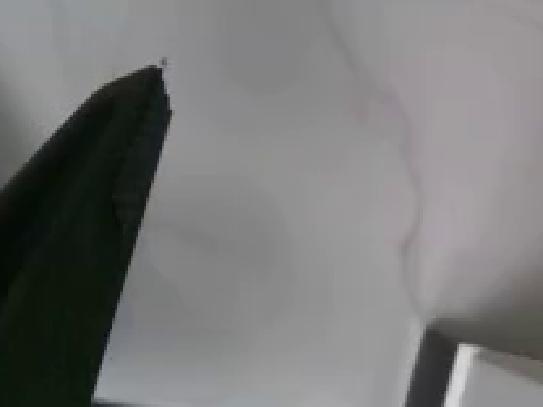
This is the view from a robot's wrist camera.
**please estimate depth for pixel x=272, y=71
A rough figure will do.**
About 0.92 m.

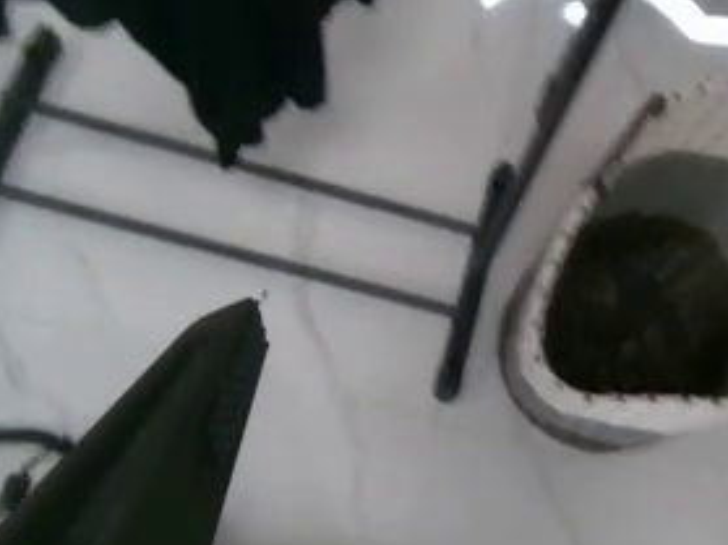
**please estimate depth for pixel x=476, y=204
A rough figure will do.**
About 1.34 m.

